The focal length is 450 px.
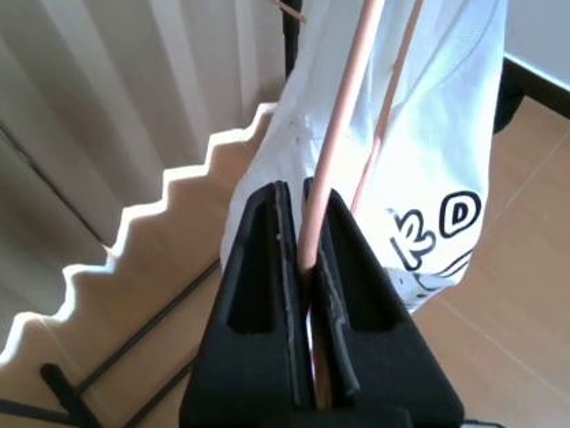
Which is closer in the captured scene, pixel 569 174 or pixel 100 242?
pixel 100 242

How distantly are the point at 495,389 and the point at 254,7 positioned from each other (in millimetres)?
1163

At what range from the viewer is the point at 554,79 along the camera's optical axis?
4.989 ft

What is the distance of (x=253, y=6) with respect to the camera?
118.2 centimetres

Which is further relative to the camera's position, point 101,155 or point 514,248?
point 514,248

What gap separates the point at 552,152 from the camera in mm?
1490

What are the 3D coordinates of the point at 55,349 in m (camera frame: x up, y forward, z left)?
(-0.375, 1.192, 0.637)

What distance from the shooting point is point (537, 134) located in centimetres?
152.4

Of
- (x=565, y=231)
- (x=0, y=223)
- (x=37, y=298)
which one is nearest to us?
(x=0, y=223)

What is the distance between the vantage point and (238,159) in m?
1.49

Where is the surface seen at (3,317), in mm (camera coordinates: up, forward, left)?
(-285, 1171, 774)

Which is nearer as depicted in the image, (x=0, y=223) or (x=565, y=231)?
(x=0, y=223)

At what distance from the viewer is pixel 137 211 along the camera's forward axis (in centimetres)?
136.4

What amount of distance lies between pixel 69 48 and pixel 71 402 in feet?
2.80

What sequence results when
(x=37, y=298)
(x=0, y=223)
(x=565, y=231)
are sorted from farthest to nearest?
(x=565, y=231) → (x=37, y=298) → (x=0, y=223)

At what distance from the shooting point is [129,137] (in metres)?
1.11

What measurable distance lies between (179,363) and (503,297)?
900 mm

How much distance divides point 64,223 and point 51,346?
1.237 feet

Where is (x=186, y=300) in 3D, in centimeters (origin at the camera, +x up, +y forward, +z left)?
(-24.5, 125.6, 28.3)

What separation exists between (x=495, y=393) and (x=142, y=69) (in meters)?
1.17

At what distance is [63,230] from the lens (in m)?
1.10

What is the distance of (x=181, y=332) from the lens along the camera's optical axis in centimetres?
121.1

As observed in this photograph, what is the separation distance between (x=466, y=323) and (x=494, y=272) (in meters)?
0.18
